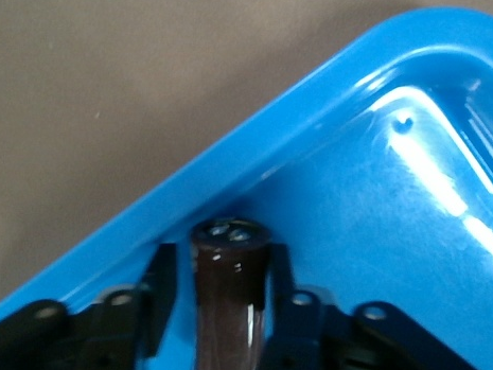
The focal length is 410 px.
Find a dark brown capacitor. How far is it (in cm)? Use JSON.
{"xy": [228, 291], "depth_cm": 13.6}
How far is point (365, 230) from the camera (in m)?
0.162
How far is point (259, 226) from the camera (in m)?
0.153
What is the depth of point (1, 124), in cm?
16.9
